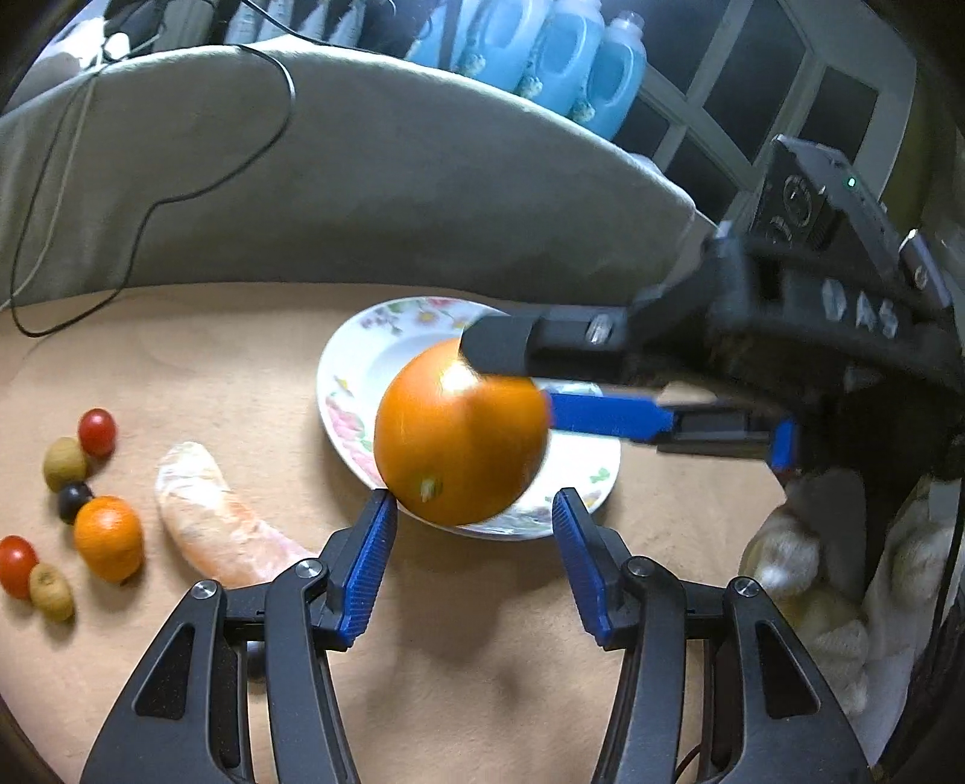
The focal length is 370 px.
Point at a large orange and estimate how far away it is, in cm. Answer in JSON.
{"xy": [460, 439], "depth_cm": 9.8}
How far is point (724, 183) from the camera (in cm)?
120.5
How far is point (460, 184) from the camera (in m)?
0.258
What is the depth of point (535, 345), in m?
0.085
